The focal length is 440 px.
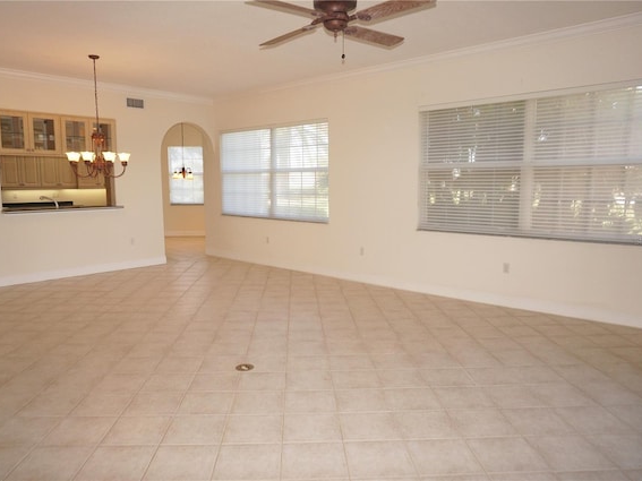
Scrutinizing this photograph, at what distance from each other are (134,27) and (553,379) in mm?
4560

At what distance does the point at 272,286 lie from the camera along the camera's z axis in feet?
19.0

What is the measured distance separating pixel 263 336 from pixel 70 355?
154 cm

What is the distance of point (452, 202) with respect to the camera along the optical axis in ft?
17.1

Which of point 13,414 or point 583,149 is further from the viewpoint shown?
point 583,149

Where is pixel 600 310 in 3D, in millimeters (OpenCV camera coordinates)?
(2711, 681, 4332)

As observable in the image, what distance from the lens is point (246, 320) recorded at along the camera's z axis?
4.37 metres

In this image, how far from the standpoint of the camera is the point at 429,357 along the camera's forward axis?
3.48 metres

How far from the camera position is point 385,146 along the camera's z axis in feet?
18.6

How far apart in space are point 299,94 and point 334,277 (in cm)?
275

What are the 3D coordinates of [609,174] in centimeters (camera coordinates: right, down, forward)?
(272, -62, 421)

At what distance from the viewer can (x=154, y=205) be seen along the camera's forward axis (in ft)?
23.5

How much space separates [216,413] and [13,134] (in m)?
5.17

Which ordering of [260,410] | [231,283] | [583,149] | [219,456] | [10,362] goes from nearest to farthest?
[219,456] → [260,410] → [10,362] → [583,149] → [231,283]

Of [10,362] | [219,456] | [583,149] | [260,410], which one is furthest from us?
[583,149]

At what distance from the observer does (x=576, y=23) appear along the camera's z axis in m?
4.09

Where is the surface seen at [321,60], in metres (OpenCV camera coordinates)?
(0.00, -2.17, 5.31)

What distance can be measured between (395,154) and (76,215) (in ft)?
15.1

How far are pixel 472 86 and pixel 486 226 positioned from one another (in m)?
1.56

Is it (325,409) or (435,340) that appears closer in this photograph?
(325,409)

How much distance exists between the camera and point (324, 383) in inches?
119

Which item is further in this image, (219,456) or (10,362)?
(10,362)

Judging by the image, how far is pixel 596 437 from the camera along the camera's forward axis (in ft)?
7.86
